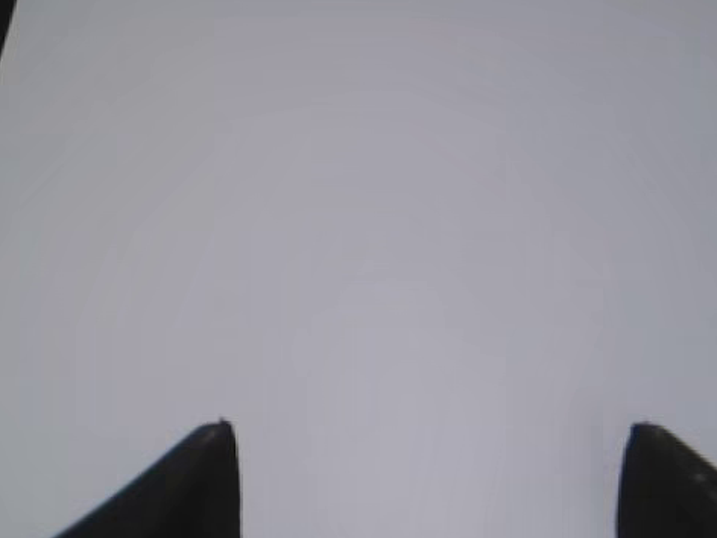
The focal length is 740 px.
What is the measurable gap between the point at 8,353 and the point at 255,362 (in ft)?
0.453

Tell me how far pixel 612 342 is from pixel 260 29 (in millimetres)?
326

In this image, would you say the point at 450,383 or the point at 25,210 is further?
the point at 25,210

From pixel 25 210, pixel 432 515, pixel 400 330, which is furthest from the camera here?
pixel 25 210

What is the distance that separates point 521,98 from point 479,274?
127 millimetres

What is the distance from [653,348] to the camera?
34.7cm

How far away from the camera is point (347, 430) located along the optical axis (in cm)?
35.4

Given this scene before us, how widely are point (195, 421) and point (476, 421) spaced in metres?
0.137

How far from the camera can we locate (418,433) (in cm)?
34.7

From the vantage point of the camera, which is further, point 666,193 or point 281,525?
point 666,193

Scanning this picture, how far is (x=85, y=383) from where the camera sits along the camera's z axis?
15.58 inches

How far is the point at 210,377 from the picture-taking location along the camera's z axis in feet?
1.259

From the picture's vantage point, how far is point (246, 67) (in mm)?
507

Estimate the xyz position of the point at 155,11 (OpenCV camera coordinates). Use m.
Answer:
(-0.145, -0.186, 0.557)

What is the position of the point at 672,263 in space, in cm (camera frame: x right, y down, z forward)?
(15.8, -0.3, 36.9)

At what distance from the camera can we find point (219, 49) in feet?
1.714

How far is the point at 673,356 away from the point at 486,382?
8.8cm

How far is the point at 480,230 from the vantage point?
402 millimetres

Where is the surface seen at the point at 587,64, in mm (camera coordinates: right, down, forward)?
(140, -125, 453)

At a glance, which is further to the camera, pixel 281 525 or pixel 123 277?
pixel 123 277

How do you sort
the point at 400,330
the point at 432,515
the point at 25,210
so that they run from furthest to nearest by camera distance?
the point at 25,210 > the point at 400,330 > the point at 432,515

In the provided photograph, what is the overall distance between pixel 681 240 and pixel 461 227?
4.49 inches

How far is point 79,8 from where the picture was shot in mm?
575
